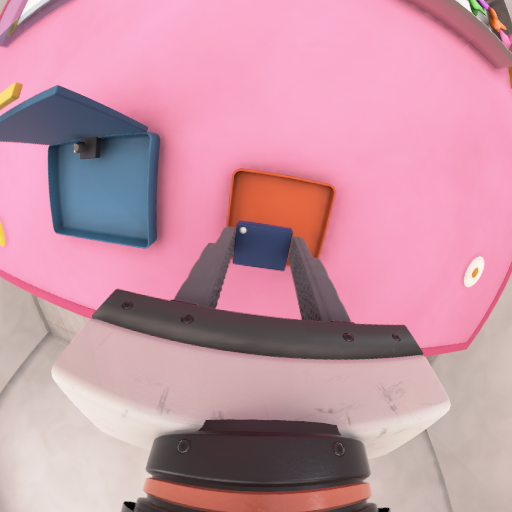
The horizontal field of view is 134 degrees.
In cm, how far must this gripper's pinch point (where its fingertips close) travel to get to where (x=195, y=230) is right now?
13.3

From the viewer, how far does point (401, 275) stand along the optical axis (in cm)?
32.1

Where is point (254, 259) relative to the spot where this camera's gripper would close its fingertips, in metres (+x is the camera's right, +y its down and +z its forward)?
(-0.008, 0.015, 0.009)

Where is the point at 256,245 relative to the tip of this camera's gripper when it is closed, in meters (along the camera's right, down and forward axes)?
(-0.006, 0.002, 0.002)

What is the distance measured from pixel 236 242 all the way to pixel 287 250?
5.0 centimetres

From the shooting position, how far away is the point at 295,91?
0.713 ft

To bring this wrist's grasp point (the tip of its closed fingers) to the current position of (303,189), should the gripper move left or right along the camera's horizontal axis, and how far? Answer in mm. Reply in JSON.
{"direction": "right", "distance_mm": 55}

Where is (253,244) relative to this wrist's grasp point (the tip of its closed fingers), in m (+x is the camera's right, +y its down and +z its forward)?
(-0.009, 0.001, 0.002)

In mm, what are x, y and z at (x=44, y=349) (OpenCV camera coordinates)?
(-2215, 979, 1372)

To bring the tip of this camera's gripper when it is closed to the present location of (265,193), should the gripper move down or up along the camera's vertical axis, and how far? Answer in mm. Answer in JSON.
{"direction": "up", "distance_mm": 68}

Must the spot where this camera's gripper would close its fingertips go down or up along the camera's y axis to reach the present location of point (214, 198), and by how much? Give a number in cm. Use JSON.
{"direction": "up", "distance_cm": 6.5}

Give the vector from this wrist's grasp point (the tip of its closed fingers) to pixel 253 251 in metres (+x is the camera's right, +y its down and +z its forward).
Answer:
(-0.009, 0.008, 0.005)

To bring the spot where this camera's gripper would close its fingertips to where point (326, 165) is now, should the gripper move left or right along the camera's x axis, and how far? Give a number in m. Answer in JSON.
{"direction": "right", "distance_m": 0.085}

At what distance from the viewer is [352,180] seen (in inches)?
10.35

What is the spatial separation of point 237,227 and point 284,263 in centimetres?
5.9

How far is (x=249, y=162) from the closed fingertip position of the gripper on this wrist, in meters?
0.119

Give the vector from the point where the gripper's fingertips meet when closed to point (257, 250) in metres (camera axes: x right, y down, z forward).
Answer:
(-0.005, 0.007, 0.004)

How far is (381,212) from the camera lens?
0.278 m

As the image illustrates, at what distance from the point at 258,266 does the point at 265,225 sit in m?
0.042

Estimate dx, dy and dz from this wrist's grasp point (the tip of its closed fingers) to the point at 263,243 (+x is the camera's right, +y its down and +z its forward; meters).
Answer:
(0.001, 0.000, 0.001)
